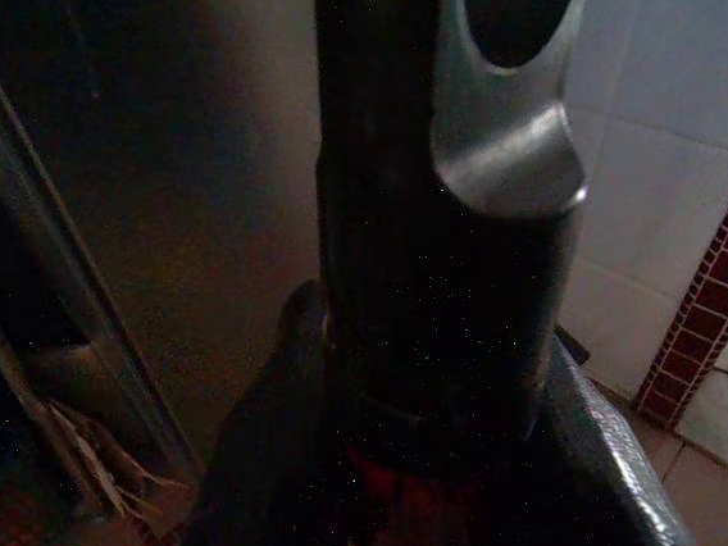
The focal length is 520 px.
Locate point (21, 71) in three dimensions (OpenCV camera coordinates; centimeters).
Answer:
(-18.4, -10.8, 28.3)

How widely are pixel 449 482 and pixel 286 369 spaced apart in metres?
0.024

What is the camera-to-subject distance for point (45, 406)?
2.107 feet

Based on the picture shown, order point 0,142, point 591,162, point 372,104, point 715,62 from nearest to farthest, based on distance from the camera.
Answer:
point 372,104
point 0,142
point 715,62
point 591,162

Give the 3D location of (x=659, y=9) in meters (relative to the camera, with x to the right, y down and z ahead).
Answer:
(0.317, -0.282, 0.554)

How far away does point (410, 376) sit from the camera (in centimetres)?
5.4

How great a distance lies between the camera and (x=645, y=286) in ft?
2.428

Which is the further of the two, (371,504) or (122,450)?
(122,450)

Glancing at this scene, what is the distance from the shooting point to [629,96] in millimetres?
623

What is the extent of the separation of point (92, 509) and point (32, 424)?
7.31 inches

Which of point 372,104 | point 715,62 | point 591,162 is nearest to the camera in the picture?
point 372,104

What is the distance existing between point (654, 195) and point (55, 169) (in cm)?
66.0

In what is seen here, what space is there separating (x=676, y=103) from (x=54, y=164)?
62.2 cm

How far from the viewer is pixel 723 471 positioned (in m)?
0.760

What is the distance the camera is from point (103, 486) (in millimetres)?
714

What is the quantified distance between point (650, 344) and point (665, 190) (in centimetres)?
25.6

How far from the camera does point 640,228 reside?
70.2cm

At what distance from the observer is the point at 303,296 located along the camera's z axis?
8.0 cm

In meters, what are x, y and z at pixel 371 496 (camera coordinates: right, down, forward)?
(0.001, 0.028, 0.064)

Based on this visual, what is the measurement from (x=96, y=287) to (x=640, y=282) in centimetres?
69.3

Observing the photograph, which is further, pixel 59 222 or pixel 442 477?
pixel 59 222

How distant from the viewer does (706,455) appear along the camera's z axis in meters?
0.777
